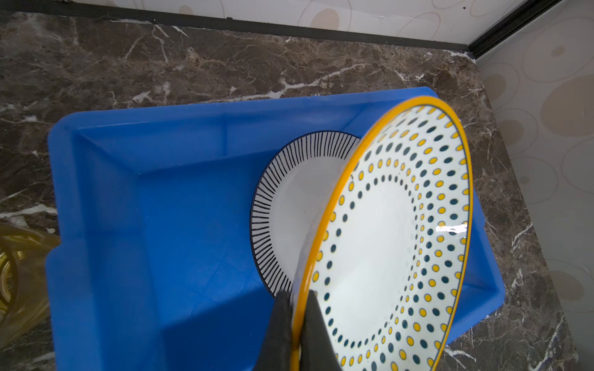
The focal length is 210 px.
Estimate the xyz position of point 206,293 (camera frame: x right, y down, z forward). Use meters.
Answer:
(-0.092, 0.106, 0.219)

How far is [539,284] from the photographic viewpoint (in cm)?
40.2

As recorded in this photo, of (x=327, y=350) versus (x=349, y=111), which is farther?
(x=349, y=111)

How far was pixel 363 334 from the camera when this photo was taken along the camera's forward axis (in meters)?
0.155

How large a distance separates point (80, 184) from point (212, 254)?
0.421 feet

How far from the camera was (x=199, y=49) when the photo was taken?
0.896ft

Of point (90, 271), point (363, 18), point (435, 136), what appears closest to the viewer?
point (90, 271)

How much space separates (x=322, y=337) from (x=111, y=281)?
6.00 inches

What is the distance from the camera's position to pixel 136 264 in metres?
0.184

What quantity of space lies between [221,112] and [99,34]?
0.211 m

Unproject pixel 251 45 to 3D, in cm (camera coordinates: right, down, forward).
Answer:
(-6.1, -18.7, 29.9)

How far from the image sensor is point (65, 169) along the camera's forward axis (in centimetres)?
12.8

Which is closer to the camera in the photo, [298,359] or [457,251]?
[298,359]

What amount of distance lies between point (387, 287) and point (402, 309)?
35 millimetres

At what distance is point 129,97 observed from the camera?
0.775 feet

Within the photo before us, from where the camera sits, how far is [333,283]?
127mm

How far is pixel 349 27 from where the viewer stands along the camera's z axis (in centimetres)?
38.9
